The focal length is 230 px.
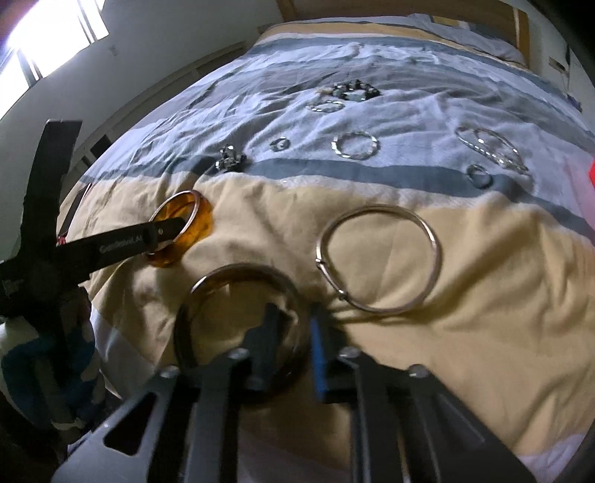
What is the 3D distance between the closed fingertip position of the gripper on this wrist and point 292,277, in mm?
25

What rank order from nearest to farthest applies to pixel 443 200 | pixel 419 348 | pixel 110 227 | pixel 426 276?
pixel 419 348 < pixel 426 276 < pixel 443 200 < pixel 110 227

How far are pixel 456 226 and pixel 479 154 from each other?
99 mm

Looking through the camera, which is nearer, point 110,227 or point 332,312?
point 332,312

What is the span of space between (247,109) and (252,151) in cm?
12.9

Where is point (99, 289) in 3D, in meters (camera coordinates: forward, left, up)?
(0.171, 0.202, -0.041)

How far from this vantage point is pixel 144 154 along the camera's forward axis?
0.30 m

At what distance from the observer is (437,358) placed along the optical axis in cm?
7.4

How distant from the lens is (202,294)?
127mm

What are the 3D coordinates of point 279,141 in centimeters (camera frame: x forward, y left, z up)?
(20.6, 1.4, 10.6)

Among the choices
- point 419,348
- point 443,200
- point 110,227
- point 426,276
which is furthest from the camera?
point 110,227

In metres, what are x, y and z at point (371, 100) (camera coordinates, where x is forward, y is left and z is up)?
(0.213, -0.090, 0.173)

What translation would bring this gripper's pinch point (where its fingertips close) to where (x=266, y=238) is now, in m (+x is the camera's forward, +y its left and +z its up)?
(0.003, 0.017, 0.043)

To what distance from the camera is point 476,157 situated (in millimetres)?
132

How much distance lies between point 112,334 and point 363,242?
0.665 ft

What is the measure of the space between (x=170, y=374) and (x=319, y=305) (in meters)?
0.07

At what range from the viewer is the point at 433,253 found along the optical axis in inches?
4.13

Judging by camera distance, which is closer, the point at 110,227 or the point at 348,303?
the point at 348,303

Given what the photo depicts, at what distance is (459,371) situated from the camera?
2.70 inches

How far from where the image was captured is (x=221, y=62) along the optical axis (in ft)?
4.16

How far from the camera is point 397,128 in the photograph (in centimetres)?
17.4

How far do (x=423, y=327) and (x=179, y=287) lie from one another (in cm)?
14.5

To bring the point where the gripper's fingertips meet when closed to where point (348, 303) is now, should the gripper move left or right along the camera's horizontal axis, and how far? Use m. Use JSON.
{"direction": "right", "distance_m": 0.025}

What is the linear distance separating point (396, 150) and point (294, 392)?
0.18m

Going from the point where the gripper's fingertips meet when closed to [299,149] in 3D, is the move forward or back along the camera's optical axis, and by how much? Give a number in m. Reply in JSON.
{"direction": "forward", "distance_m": 0.060}

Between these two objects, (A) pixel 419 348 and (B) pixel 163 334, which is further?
(B) pixel 163 334

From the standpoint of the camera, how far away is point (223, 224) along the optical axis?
0.485ft
